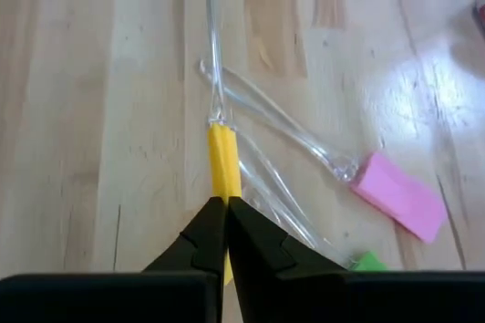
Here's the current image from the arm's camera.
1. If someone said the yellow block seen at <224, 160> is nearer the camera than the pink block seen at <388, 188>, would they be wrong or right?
Right.
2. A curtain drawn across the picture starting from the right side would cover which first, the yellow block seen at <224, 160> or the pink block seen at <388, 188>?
The pink block.
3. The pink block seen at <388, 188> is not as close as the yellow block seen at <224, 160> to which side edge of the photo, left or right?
Left.
